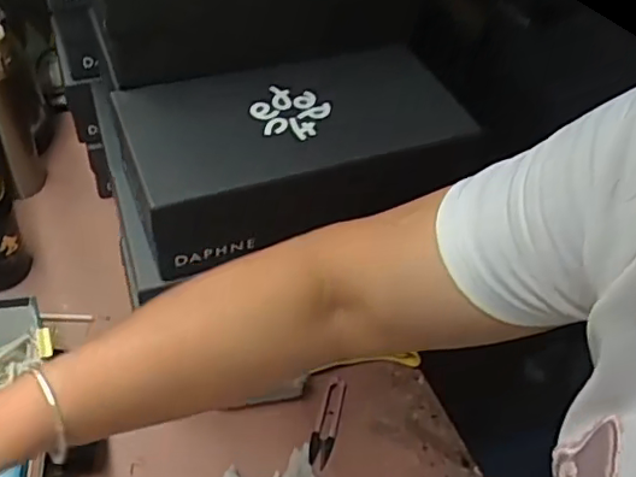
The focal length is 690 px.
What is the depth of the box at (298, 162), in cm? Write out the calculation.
Endpoints: (141, 207), (469, 115)
True size ≈ 31.9 cm
Size in the image = √((469 − 141)² + (207 − 115)²) = 341 px
Depth = focal length × true size / size in the image = 690 × 31.9 / 341 = 64.5 cm
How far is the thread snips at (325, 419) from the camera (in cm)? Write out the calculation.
Endpoints: (342, 379), (314, 467)
True size ≈ 9.6 cm
Size in the image = √((342 − 314)² + (467 − 379)²) = 92 px
Depth = focal length × true size / size in the image = 690 × 9.6 / 92 = 72.0 cm
